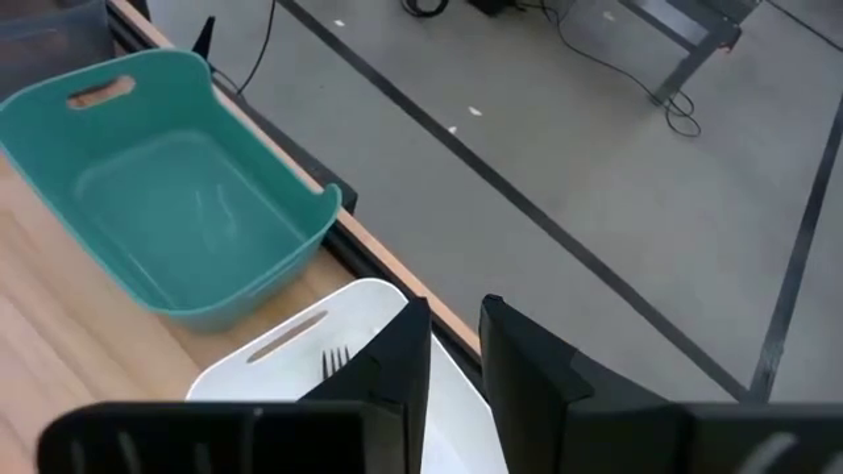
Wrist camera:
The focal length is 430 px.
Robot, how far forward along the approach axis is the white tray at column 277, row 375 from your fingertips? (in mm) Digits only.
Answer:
145
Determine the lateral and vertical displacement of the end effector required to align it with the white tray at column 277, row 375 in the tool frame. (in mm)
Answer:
left by 108, down by 136
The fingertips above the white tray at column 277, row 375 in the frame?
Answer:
yes
